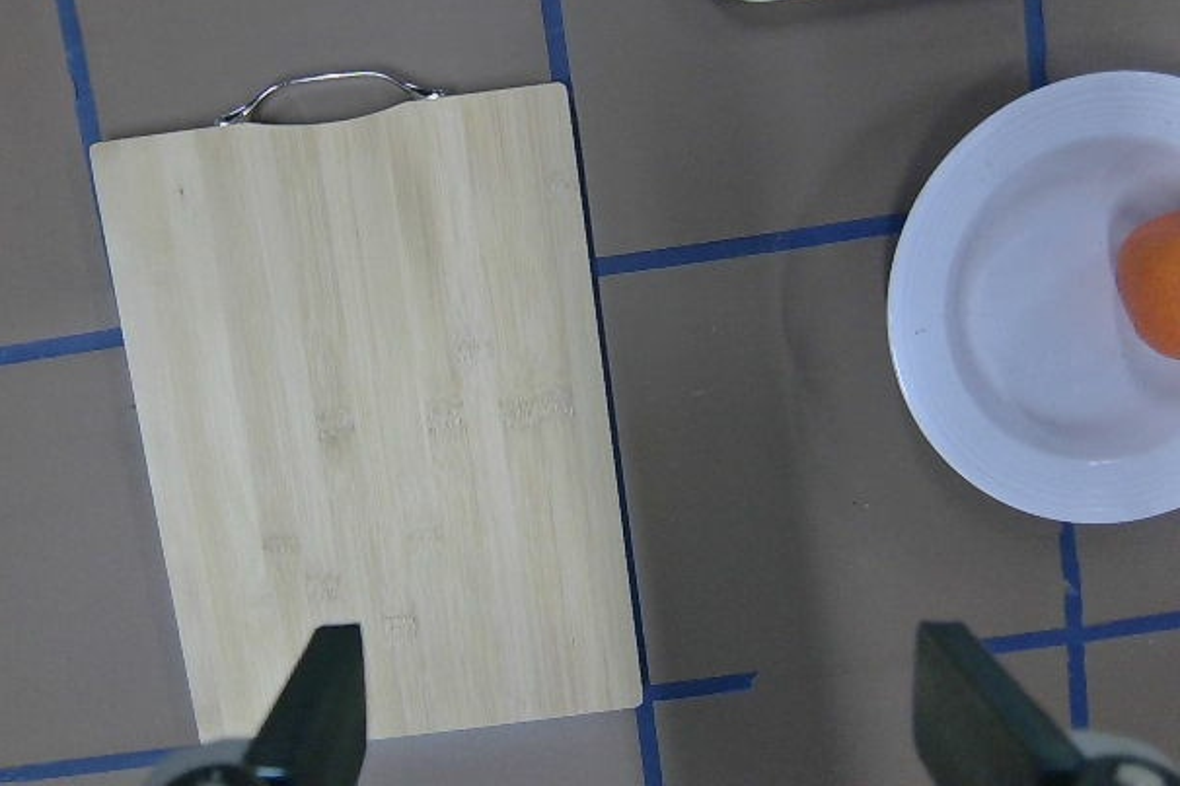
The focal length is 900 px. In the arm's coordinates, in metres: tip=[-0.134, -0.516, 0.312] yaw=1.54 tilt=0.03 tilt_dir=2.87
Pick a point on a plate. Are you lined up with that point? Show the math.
Plate: pixel (1031, 382)
Spot straight below the gripper: (586, 383)
Error right in the image ≈ 0.230 m
Error up in the image ≈ -0.004 m
Image right, in the arm's axes = (cos(yaw), sin(yaw)) = (cos(1.54), sin(1.54)) = (0.031, 1.000)
Image up, in the arm's axes = (-sin(yaw), cos(yaw)) = (-1.000, 0.031)
Move = error right · image right + error up · image up = 0.230 · (0.031, 1.000) + (-0.004) · (-1.000, 0.031) = (0.011, 0.230) m
Goal = tip + move = (-0.134, -0.516) + (0.011, 0.230) = (-0.123, -0.286) m
Distance to move = √(0.011² + 0.230²) = 0.230 m
Lined up (within 0.02 m)? 0.230 ≥ 0.02, so no
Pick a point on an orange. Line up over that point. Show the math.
Orange: pixel (1147, 269)
Spot straight below the gripper: (586, 383)
Error right in the image ≈ 0.264 m
Error up in the image ≈ 0.055 m
Image right, in the arm's axes = (cos(yaw), sin(yaw)) = (cos(1.54), sin(1.54)) = (0.031, 1.000)
Image up, in the arm's axes = (-sin(yaw), cos(yaw)) = (-1.000, 0.031)
Move = error right · image right + error up · image up = 0.264 · (0.031, 1.000) + 0.055 · (-1.000, 0.031) = (-0.047, 0.266) m
Goal = tip + move = (-0.134, -0.516) + (-0.047, 0.266) = (-0.181, -0.250) m
Distance to move = √((-0.047)² + 0.266²) = 0.270 m
Already lined up (within 0.02 m)? 0.270 ≥ 0.02, so no
